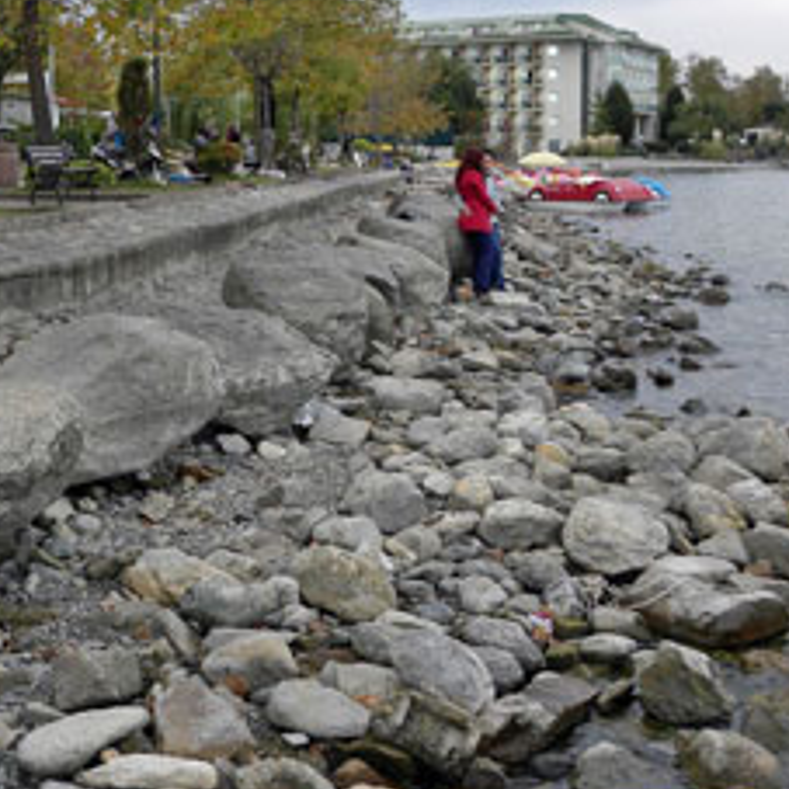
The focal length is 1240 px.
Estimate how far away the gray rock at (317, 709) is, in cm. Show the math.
Endpoints: (264, 695), (369, 726)
True size ≈ 37.9 cm
Apparent size = √((369 − 264)² + (726 − 695)²) = 109 px
Depth = focal length × true size / apparent size = 1240 × 37.9 / 109 = 431.2 cm
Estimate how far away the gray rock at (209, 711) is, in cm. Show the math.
Endpoints: (152, 718), (248, 718)
True size ≈ 31.6 cm
Apparent size = 248 − 152 = 96 px
Depth = focal length × true size / apparent size = 1240 × 31.6 / 96 = 408.2 cm
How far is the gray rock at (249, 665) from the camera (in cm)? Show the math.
Endpoints: (199, 665), (298, 665)
True size ≈ 37.0 cm
Apparent size = 298 − 199 = 99 px
Depth = focal length × true size / apparent size = 1240 × 37.0 / 99 = 463.4 cm
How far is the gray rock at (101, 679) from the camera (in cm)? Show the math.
Endpoints: (47, 682), (143, 667)
True size ≈ 34.2 cm
Apparent size = √((143 − 47)² + (682 − 667)²) = 97 px
Depth = focal length × true size / apparent size = 1240 × 34.2 / 97 = 437.2 cm
